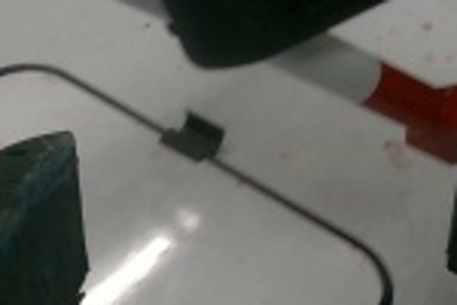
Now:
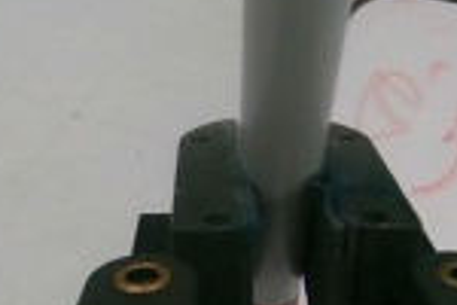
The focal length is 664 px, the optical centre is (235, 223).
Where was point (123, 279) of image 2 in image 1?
on the gripper
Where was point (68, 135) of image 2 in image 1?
out of view
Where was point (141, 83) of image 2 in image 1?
out of view
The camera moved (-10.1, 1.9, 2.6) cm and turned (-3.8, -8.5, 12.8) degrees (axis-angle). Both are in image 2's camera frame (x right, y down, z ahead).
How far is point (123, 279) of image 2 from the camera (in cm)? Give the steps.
Same point in image 1: it moves with the camera, so can't triangulate
Depth ≈ 7.7 cm
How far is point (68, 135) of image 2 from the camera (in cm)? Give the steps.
Same point in image 1: out of view, so can't triangulate
Depth ≈ 19.9 cm
